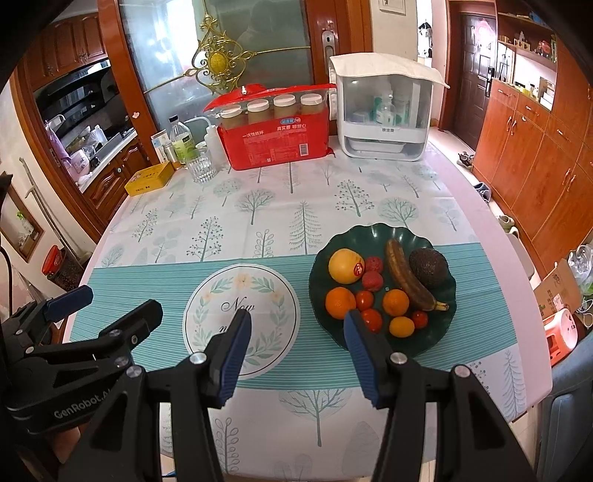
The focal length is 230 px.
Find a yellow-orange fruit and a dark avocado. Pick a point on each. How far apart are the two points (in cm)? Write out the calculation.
Yellow-orange fruit: pixel (347, 266), depth ≈ 32.8 cm
Dark avocado: pixel (428, 267), depth ≈ 30.2 cm
Gap across the image ≈ 12.5 cm
Depth gap = 32.8 − 30.2 = 2.6 cm
Distance = √(gap across the image² + depth gap²) = √(12.5² + 2.6²) = 12.8 cm
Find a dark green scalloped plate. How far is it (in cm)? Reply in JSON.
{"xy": [382, 235], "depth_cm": 39.3}
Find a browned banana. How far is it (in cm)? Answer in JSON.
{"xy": [406, 278], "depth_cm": 31.0}
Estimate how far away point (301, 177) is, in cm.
56.2
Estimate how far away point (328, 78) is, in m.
0.56
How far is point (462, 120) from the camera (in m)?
2.00
